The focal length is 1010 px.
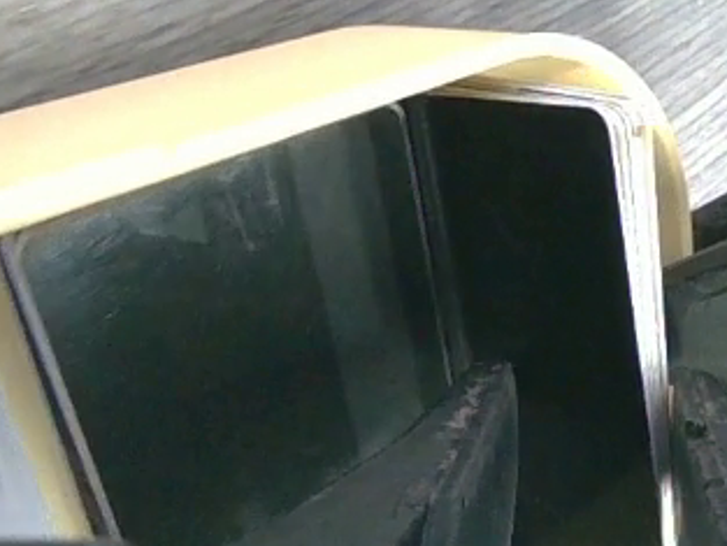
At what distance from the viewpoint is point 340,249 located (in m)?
0.159

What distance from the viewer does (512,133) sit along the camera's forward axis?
0.472ft

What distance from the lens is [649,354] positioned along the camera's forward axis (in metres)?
0.136

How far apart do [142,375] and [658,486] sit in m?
0.072

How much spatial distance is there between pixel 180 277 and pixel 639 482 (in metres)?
0.070

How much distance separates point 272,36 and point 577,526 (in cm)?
8.7

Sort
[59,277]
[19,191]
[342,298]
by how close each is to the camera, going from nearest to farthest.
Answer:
[19,191], [59,277], [342,298]

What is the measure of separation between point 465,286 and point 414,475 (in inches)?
2.64

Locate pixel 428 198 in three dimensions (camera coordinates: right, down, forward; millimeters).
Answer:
(11, -12, 163)

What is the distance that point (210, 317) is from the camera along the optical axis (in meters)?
0.149

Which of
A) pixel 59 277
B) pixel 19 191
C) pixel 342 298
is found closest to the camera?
pixel 19 191

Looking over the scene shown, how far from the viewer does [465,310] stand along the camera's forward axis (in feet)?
0.542

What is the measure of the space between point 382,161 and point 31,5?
0.052m

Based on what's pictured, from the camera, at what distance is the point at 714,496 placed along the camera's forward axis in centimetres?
8.7

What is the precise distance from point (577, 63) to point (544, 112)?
10 mm

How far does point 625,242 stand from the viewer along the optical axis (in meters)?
0.132

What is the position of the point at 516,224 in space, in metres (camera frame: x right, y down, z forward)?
(0.023, -0.007, 0.149)

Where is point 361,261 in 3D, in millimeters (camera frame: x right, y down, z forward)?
(0, -2, 161)

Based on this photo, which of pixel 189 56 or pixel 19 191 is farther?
pixel 189 56

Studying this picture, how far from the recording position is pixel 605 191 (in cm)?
13.4

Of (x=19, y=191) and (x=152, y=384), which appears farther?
(x=152, y=384)

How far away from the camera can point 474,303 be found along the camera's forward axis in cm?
16.3

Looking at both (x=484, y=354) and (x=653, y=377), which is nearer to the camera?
(x=653, y=377)
